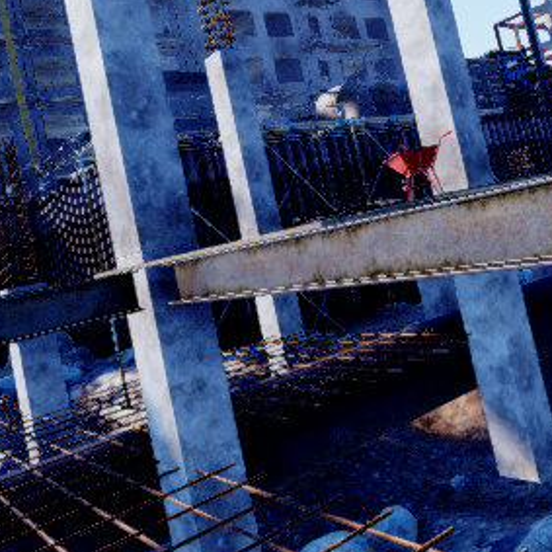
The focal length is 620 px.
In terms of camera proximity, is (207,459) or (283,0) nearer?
(207,459)

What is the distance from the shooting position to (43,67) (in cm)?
4168

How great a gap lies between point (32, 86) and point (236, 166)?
101 ft

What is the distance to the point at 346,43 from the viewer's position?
52.7 m

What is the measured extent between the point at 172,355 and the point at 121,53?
2888 millimetres

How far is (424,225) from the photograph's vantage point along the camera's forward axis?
350 centimetres

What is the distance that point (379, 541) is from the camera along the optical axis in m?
8.61

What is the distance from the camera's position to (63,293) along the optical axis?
5.47 m

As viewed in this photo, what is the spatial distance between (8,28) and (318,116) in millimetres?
23548

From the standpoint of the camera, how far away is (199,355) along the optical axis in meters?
5.95

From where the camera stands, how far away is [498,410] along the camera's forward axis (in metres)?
9.13

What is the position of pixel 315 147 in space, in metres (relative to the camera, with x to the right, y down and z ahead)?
(1.20, -4.25, 19.93)

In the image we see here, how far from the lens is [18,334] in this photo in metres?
5.22

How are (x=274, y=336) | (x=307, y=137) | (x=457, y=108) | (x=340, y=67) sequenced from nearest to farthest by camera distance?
(x=457, y=108), (x=274, y=336), (x=307, y=137), (x=340, y=67)

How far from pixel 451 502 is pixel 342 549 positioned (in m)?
3.59

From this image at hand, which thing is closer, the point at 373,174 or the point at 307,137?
the point at 307,137

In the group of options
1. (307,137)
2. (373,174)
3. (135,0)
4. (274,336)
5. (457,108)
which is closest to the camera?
(135,0)

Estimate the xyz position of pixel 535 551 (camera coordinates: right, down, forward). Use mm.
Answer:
(2811, 2956, 7453)

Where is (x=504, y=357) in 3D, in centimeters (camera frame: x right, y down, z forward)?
(305, 104, 887)

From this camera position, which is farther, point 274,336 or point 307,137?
point 307,137

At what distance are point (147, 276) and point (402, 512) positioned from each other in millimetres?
5536

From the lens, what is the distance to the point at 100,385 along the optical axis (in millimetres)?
16312

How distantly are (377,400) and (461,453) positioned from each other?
3173mm
